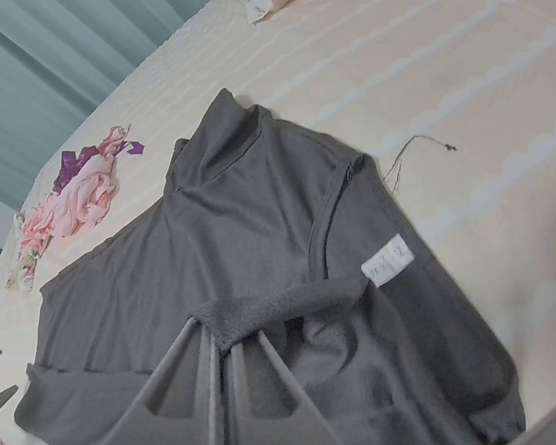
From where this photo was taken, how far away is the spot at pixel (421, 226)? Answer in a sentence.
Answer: The camera sees the spot at pixel (421, 226) at a depth of 17.6 centimetres.
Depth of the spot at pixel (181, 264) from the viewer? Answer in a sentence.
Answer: From the viewpoint of this photo, the spot at pixel (181, 264) is 26.8 centimetres away.
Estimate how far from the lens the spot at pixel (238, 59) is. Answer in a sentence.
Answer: The z-distance from the camera to the spot at pixel (238, 59) is 42.0 centimetres.
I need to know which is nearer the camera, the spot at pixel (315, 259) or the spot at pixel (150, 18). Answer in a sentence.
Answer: The spot at pixel (315, 259) and the spot at pixel (150, 18) differ in depth, and the closer of them is the spot at pixel (315, 259).
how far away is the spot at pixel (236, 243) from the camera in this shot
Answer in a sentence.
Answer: In this image, the depth of the spot at pixel (236, 243) is roughly 24.8 centimetres.
